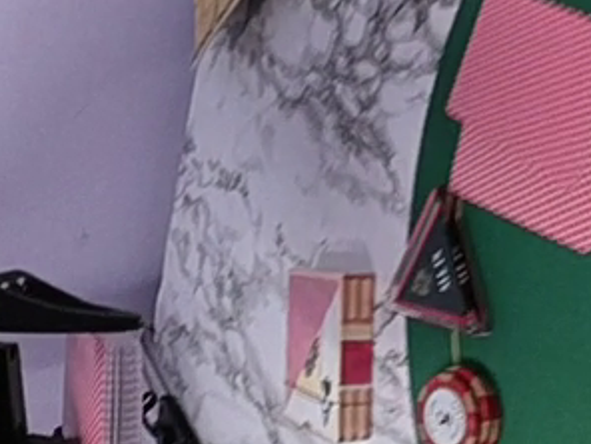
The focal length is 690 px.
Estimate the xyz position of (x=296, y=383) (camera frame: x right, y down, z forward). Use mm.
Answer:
(-1, 93, 392)

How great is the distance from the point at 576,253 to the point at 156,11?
532mm

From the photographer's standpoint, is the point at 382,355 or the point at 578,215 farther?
the point at 382,355

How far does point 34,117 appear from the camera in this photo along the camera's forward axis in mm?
649

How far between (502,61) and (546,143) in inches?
1.79

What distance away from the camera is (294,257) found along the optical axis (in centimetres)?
44.6

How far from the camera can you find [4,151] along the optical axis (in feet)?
2.130

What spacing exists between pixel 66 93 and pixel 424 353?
1.576ft

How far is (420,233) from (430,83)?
0.245ft

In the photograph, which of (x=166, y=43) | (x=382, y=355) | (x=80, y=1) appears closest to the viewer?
(x=382, y=355)

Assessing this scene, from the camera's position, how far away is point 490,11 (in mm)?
285

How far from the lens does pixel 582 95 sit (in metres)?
0.238

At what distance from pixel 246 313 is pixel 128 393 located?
24.6 cm

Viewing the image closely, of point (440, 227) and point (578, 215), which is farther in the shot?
point (440, 227)

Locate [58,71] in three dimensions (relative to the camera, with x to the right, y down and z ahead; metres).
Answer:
(-0.236, -0.142, 0.642)

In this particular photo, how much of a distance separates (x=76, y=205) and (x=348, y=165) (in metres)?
0.405

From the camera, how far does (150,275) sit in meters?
0.767

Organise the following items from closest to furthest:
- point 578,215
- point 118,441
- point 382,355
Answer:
point 578,215
point 118,441
point 382,355

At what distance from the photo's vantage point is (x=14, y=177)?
664 millimetres

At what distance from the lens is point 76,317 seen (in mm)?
289

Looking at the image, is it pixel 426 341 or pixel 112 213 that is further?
pixel 112 213

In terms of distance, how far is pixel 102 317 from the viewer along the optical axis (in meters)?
0.293

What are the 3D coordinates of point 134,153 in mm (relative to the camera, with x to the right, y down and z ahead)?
(-169, -69, 705)
